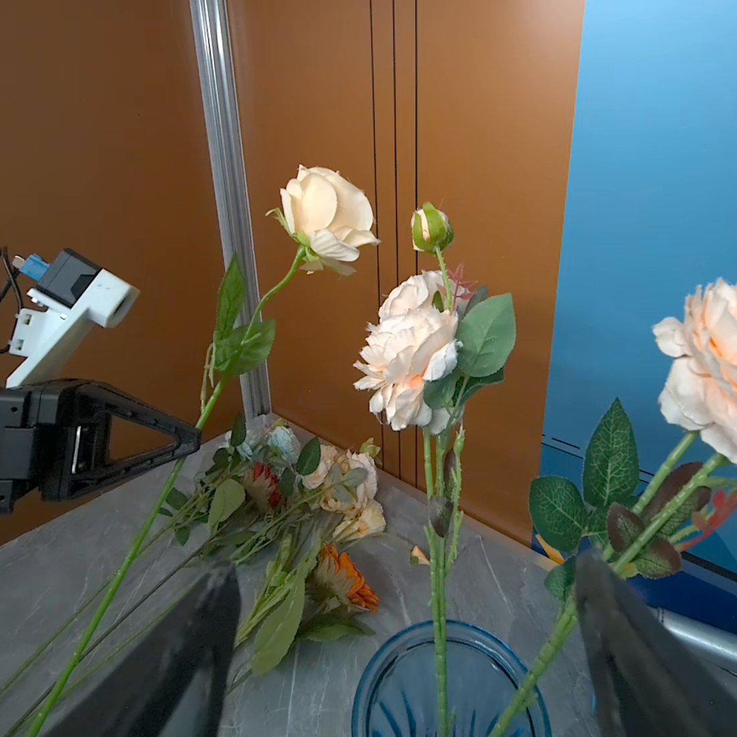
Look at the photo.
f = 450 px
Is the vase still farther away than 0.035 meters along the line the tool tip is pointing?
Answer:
Yes.
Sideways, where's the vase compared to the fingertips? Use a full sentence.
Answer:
The side offset from the fingertips to the vase works out to 0.010 meters to the left.
